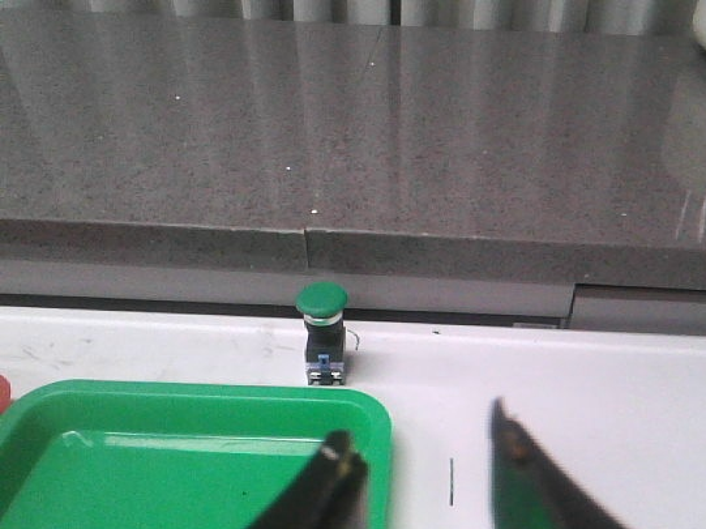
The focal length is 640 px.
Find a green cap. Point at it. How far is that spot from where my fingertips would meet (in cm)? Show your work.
Where the fingertips would meet: pixel (430, 474), depth ≈ 11.7 cm
Green cap: pixel (322, 299), depth ≈ 47.8 cm
Ahead = object depth - fingertip depth = 47.8 - 11.7 = 36.1 cm
Right of the fingertips ≈ -7.1 cm
Down from the fingertips ≈ -3.1 cm
Distance = sqrt(ahead^2 + right^2 + down^2) = sqrt(36.1^2 + (-7.1)^2 + (-3.1)^2) = 36.9 cm
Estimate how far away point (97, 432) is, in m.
0.46
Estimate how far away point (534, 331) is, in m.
0.57
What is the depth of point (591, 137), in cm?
68.5
